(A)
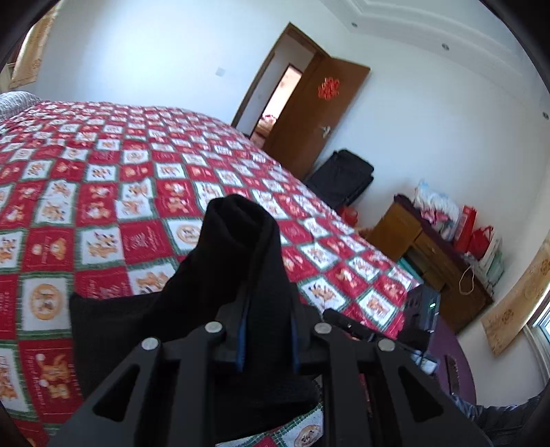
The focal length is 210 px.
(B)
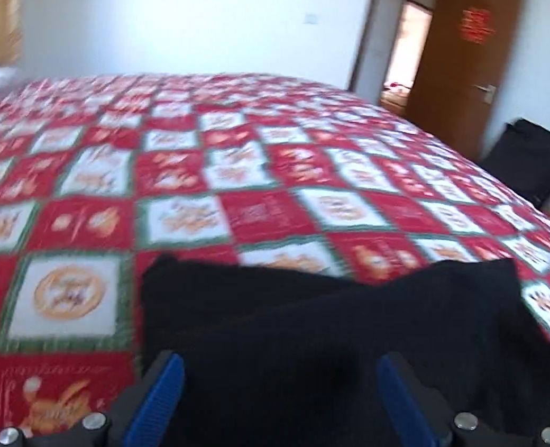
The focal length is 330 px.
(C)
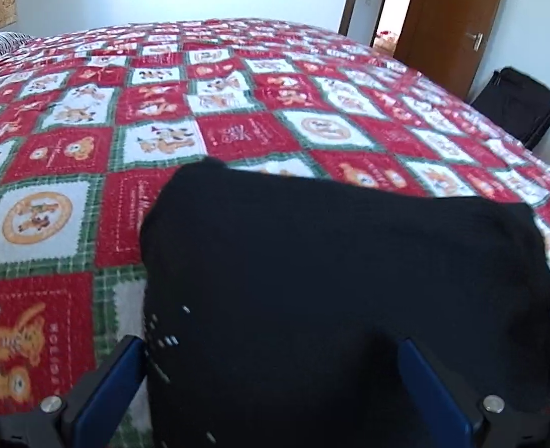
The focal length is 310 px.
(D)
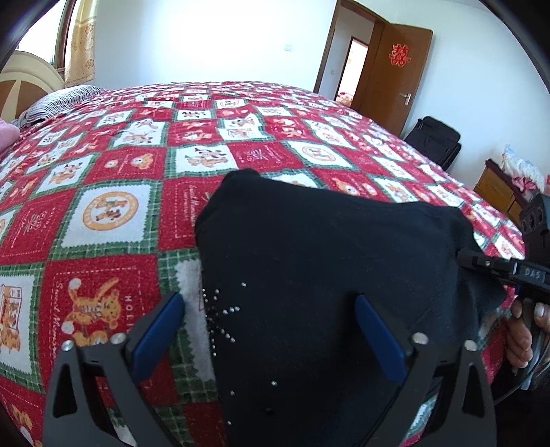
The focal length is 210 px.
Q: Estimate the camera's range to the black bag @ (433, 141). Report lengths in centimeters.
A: 151.7
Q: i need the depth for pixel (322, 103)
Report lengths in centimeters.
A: 80.2
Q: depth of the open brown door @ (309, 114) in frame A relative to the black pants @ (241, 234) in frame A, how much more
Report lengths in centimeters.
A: 233.1
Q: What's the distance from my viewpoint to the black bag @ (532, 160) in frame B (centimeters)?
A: 168.1
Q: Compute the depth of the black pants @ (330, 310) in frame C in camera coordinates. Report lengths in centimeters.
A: 11.3
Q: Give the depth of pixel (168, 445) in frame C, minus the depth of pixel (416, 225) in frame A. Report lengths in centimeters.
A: -119.4
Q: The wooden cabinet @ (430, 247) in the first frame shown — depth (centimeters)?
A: 120.7
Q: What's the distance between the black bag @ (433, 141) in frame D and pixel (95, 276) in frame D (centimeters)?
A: 251.0
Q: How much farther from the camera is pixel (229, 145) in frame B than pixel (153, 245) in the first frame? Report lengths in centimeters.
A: 18.2
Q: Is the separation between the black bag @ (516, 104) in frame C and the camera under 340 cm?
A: Yes.
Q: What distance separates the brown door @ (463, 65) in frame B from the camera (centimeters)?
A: 216.3
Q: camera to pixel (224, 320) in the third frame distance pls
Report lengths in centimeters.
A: 10.2
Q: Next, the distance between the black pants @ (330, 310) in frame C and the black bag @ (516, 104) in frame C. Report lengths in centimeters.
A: 239.7
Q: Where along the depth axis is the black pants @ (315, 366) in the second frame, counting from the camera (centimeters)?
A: 13.8
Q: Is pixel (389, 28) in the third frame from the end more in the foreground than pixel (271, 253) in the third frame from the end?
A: No.
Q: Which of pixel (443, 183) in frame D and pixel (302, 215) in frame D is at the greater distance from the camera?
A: pixel (443, 183) in frame D
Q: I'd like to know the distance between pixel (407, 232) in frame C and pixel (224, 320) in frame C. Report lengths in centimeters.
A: 10.1
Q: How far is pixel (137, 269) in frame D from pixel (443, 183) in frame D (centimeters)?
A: 60.8
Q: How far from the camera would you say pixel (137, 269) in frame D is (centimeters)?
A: 11.4
